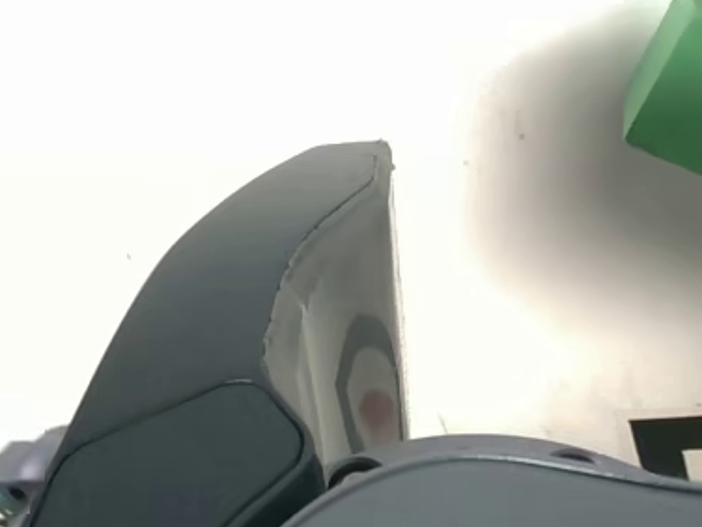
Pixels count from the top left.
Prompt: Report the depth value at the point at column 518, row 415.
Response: 0.315 m.

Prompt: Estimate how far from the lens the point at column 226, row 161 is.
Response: 0.292 m.

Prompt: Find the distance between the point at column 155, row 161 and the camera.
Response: 0.304 m.

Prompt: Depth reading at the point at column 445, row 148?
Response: 0.258 m.

